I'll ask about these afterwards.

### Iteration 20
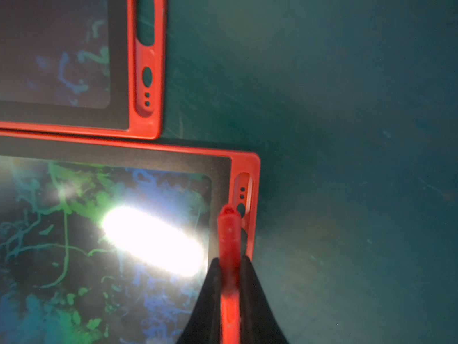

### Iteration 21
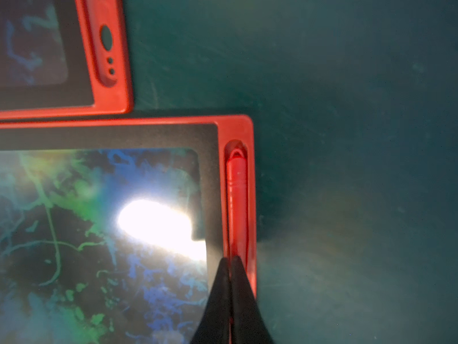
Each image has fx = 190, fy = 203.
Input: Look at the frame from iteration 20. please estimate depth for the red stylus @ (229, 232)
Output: 8.5 cm

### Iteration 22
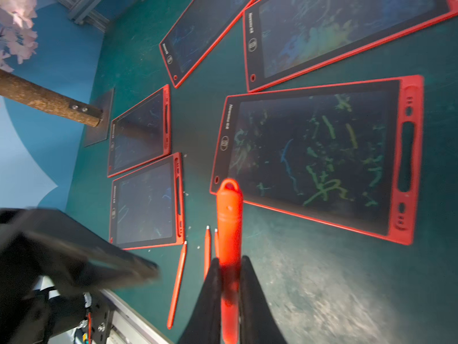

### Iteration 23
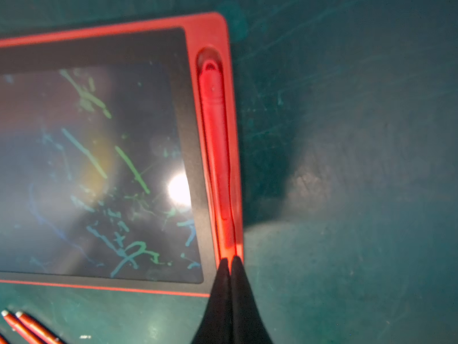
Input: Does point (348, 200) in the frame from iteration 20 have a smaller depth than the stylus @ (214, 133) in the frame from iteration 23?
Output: no
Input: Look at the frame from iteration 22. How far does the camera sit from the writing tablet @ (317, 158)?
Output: 21.8 cm
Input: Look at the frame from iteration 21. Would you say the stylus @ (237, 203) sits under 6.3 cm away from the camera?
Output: no
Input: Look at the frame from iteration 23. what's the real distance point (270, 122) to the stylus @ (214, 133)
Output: 2.4 cm
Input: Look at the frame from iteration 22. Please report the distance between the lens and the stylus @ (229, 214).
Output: 8.3 cm
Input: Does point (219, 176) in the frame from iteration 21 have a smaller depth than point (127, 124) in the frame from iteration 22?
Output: yes
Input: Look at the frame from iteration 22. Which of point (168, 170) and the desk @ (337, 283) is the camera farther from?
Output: point (168, 170)
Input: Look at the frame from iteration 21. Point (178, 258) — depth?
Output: 9.8 cm
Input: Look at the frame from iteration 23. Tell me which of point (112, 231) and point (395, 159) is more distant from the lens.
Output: point (112, 231)
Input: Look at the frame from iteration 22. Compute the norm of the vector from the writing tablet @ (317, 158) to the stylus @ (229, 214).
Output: 17.1 cm
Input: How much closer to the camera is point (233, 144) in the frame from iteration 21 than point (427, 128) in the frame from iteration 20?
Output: 2.2 cm
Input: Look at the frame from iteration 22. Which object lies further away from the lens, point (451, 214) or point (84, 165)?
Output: point (84, 165)
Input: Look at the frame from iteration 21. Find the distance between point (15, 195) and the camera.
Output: 9.3 cm
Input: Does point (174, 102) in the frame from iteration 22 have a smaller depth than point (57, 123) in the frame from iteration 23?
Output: no
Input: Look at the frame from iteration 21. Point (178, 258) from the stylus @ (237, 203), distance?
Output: 4.3 cm
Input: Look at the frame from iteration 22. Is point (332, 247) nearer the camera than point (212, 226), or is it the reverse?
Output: point (332, 247)
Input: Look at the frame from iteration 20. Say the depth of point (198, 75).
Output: 9.3 cm
